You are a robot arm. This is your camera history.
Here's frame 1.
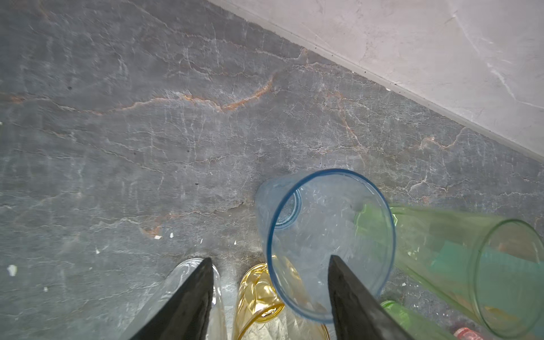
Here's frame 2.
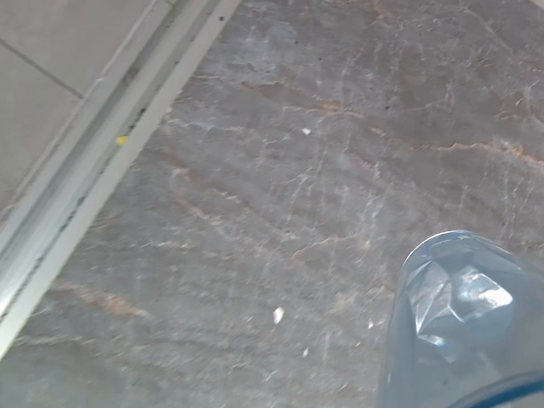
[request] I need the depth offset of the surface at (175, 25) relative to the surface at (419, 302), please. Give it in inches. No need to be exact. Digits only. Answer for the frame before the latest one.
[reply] -3
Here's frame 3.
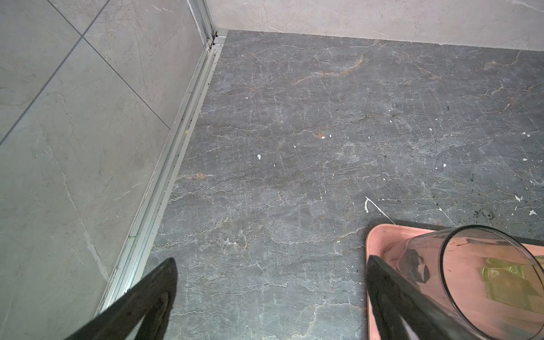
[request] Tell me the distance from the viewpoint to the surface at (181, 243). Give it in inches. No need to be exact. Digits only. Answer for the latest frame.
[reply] 13
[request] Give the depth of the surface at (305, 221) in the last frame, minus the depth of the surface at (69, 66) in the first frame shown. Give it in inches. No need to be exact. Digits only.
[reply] 5
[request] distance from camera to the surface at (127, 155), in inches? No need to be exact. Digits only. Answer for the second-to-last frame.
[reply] 13
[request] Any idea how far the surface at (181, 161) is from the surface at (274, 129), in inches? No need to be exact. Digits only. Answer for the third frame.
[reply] 8
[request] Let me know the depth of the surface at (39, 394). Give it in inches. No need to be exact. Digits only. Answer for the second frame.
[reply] 12
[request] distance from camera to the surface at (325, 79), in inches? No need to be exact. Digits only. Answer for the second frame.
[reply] 13
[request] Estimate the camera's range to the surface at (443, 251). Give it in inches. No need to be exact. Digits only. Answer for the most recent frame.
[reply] 7
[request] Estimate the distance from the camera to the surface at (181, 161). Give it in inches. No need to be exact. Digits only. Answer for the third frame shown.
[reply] 15
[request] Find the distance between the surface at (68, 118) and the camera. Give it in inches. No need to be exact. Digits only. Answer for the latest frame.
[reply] 10
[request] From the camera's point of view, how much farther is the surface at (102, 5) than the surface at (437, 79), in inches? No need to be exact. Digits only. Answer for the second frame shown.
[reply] 2
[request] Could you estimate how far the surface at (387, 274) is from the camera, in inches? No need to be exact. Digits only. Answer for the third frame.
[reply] 3
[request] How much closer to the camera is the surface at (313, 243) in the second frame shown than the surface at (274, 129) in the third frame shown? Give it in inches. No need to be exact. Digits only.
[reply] 3
